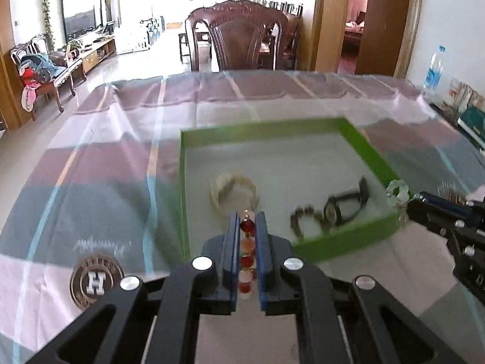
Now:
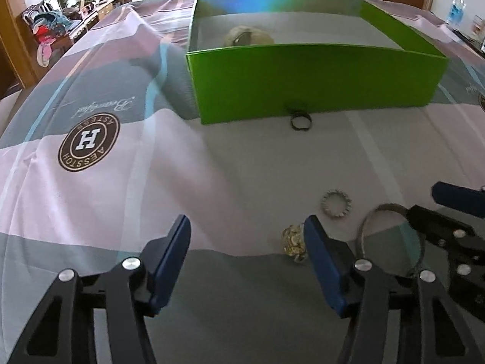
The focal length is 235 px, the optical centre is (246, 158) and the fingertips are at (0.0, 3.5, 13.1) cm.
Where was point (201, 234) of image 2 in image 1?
out of view
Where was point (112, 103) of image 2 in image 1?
[111, 245]
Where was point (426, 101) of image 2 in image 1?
[392, 234]
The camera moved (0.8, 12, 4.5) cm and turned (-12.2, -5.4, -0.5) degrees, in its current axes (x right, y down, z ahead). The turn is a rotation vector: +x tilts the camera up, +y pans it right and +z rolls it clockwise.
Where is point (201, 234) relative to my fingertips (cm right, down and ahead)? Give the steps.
In image 1: out of view, so can't triangulate
Estimated depth ≈ 14.7 cm
Right of the camera ≈ -3.0 cm
Down from the camera ≈ 5.0 cm
From the fingertips = (right, down, depth) − fingertips = (-3.0, 5.0, 14.7) − (0.0, 3.5, 13.1) = (-3.0, 1.5, 1.6) cm
Would closing now pinch that exact spot? no
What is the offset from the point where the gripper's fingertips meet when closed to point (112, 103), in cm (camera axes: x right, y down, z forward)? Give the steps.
In image 1: (111, 245)
Lens distortion: too large to triangulate
Estimated depth ≈ 24.1 cm
Right of the camera ≈ -15.9 cm
Down from the camera ≈ -6.5 cm
From the fingertips = (right, down, depth) − fingertips = (-15.9, -6.5, 24.1) − (0.0, 3.5, 13.1) = (-15.9, -10.0, 11.0) cm
Would closing now pinch that exact spot? no
